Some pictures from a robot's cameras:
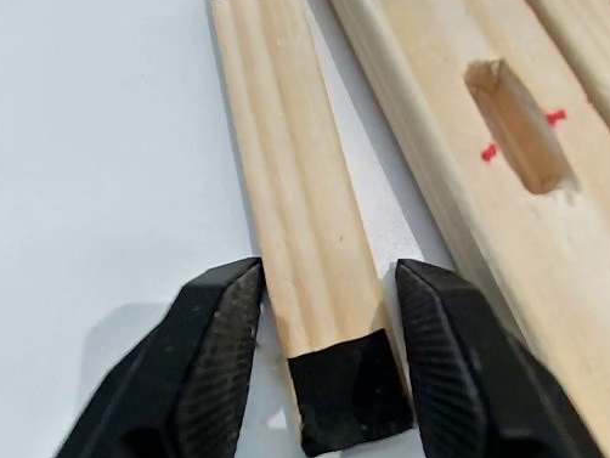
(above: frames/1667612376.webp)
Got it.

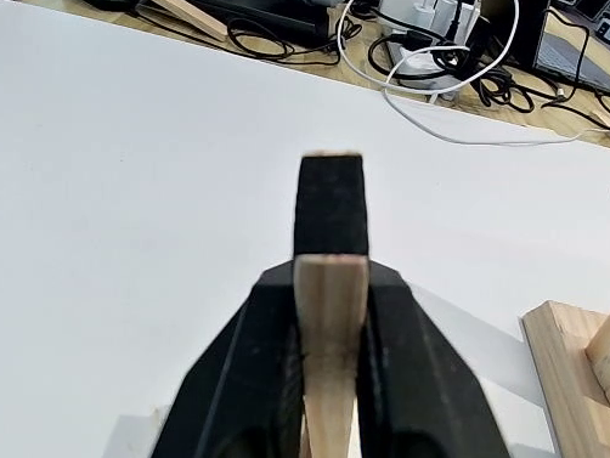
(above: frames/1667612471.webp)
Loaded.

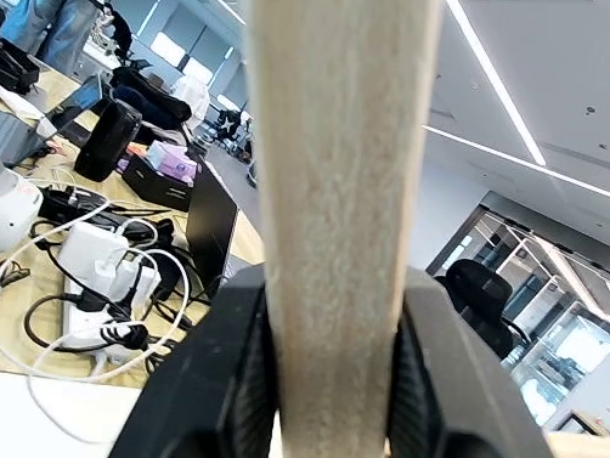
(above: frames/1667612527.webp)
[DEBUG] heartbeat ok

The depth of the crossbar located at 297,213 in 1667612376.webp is 10 cm.
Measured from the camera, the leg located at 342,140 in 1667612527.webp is 5 cm away.
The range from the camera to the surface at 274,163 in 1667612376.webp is 11 cm.
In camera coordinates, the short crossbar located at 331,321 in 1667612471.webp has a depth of 6 cm.
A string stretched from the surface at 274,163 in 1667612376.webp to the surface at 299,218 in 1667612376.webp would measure 2 cm.
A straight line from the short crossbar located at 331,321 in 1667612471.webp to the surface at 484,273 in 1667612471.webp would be 25 cm long.
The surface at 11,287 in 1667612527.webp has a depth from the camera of 54 cm.
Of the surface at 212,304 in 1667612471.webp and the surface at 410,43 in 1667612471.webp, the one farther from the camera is the surface at 410,43 in 1667612471.webp.
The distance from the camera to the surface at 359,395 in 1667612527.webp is 7 cm.
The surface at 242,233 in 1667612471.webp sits 26 cm from the camera.
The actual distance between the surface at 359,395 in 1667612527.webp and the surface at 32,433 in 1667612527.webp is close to 46 cm.
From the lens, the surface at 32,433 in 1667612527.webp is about 38 cm away.
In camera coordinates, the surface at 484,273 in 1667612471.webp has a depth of 28 cm.
